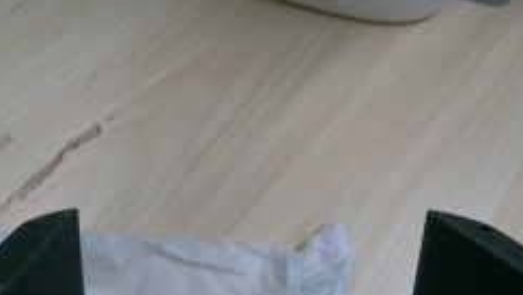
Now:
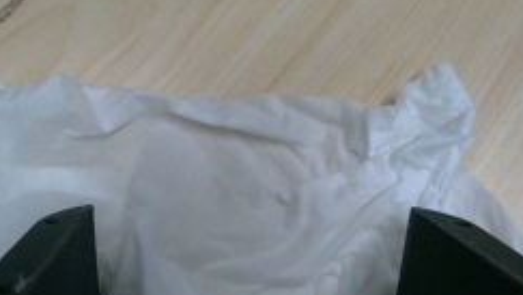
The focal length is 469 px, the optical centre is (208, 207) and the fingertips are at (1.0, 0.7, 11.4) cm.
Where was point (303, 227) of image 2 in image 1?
out of view
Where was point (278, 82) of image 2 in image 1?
[232, 229]
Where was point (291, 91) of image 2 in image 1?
[240, 237]
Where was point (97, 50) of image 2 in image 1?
[112, 201]
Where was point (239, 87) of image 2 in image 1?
[206, 232]
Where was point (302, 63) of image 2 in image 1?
[248, 216]
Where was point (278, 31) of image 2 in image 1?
[233, 192]
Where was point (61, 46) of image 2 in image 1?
[87, 196]
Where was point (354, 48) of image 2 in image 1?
[282, 206]
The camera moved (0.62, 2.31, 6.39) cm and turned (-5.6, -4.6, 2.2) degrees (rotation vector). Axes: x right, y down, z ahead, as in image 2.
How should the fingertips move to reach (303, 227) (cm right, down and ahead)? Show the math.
Same point in image 1: out of view, so can't triangulate
Estimated depth: about 10.9 cm
Right of the camera = (x - centre x) * depth / focal length = (303 - 208) * 10.9 / 469 = 2.2 cm
Down from the camera = (y - centre y) * depth / focal length = (227 - 207) * 10.9 / 469 = 0.5 cm
Offset = (right, down, depth) - fingertips = (2.2, 0.5, 10.9) - (1.0, 0.7, 11.4) = (1.2, -0.2, -0.5) cm
Between the fingers? yes
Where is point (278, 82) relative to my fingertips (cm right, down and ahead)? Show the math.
Same point in image 1: (232, 229)
Lens distortion: small
Corrected for the turn = (232, 229) rotated by (5.6, 4.6, -2.2) degrees = (270, 181)
Shift in y = 181 - 82 = 99 px
Pixels from centre = 181 - 207 = -26 px
Depth = (focal length * move down - pixels from centre * move ahead) / shift = (469 * 2.31 - (-26) * 6.39) / 99 = (1083.39 - (-166.14)) / 99 = 1249.53 / 99 = 12.6 cm
Right of the camera = (x - centre x) * depth / focal length = (278 - 208) * 12.6 / 469 = 1.9 cm
Down from the camera = (y - centre y) * depth / focal length = (82 - 207) * 12.6 / 469 = -3.4 cm
Offset = (right, down, depth) - fingertips = (1.9, -3.4, 12.6) - (1.0, 0.7, 11.4) = (0.9, -4.1, 1.2) cm
Between the fingers? no
